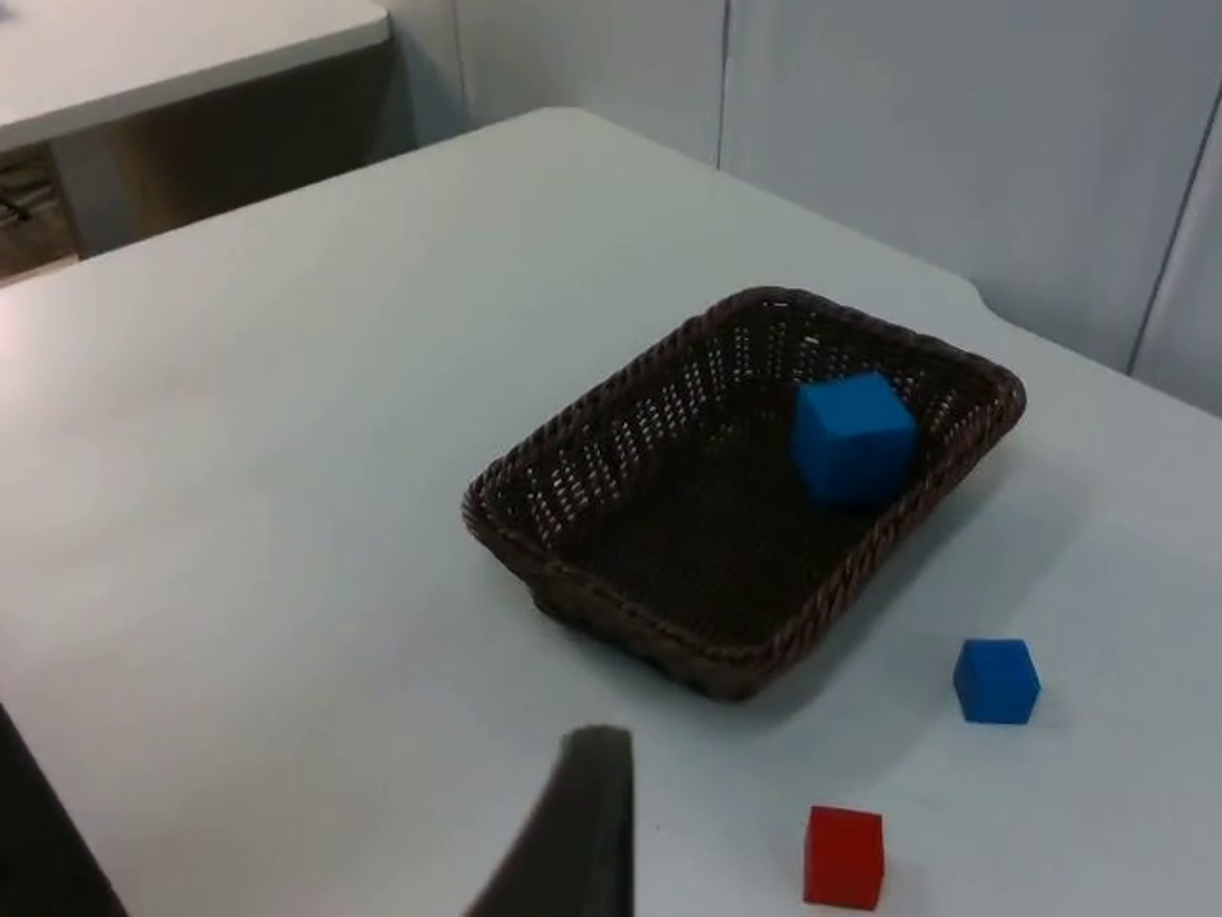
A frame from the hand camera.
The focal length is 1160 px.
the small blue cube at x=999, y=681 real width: 0.040 m.
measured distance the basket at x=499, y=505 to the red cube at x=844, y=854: 0.237 m.
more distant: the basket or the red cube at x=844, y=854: The basket.
